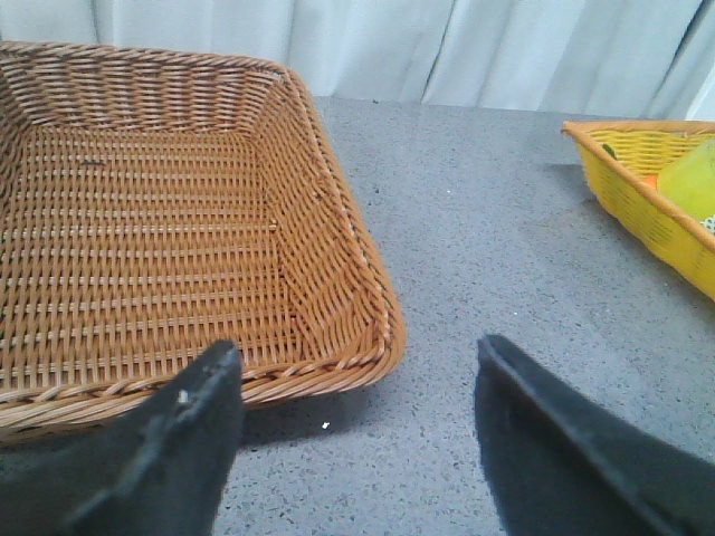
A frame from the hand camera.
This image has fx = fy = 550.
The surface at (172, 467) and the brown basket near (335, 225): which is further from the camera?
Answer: The brown basket near (335, 225).
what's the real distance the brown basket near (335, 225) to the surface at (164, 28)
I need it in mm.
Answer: About 319mm.
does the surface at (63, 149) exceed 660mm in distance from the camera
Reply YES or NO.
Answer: NO.
